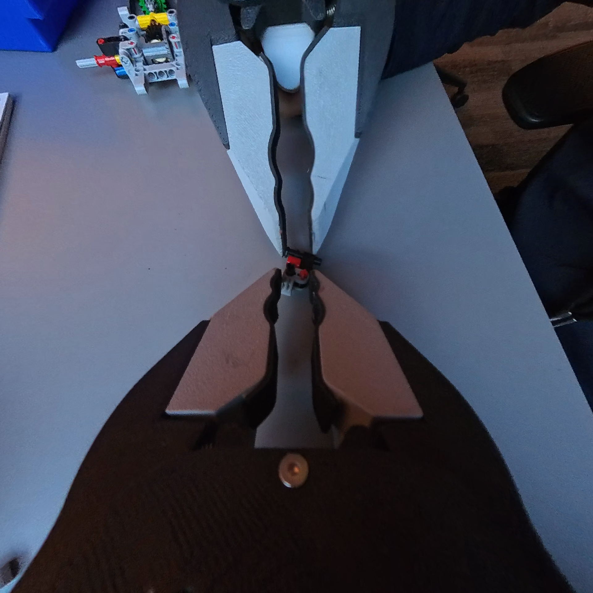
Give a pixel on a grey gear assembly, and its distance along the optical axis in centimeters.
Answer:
(150, 48), 19.8 centimeters

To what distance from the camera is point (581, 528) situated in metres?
0.123

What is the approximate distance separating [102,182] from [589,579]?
0.367 meters

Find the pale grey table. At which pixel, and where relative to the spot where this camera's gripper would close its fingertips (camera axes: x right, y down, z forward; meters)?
(96, 199), offset (-0.147, -0.057, 0.031)

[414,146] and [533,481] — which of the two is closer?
[533,481]

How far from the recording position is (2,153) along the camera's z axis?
7.71 inches

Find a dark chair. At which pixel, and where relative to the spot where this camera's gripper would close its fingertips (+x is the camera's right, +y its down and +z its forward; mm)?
(545,96), offset (254, -189, 101)

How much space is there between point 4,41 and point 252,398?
387mm

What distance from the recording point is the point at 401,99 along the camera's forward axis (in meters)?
0.211

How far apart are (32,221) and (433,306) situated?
282mm

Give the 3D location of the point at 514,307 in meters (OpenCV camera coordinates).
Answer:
(0.138, 0.007, 0.157)

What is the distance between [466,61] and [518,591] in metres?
1.896

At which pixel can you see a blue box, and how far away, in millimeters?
[29,25], 208 millimeters

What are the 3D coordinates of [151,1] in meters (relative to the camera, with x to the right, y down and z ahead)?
(-0.120, -0.244, 0.206)

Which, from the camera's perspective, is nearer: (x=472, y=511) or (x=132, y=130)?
(x=472, y=511)

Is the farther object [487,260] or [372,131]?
[372,131]

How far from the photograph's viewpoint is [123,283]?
16.4 cm

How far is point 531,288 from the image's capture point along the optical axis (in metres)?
0.161

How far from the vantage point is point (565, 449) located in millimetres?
134

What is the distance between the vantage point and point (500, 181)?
40.83 inches

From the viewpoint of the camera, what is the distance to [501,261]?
6.57 inches

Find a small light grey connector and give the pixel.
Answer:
(288,284)
